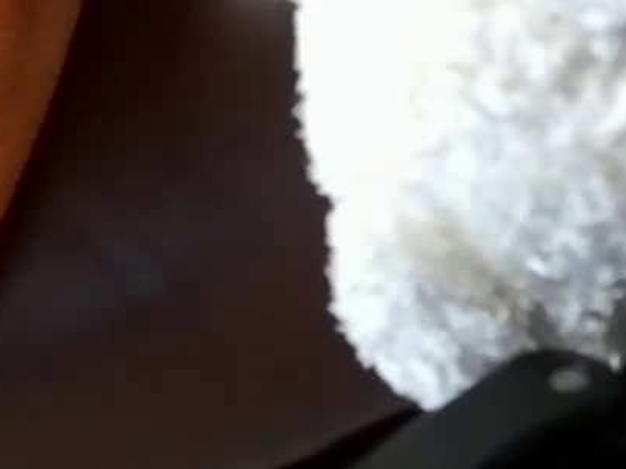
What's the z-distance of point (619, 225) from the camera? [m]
0.123 m
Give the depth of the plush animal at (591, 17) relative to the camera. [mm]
114 mm
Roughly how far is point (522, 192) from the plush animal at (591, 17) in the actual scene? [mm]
22 mm
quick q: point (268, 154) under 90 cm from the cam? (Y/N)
Y
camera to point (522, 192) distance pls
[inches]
4.9 in
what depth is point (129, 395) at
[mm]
458 mm
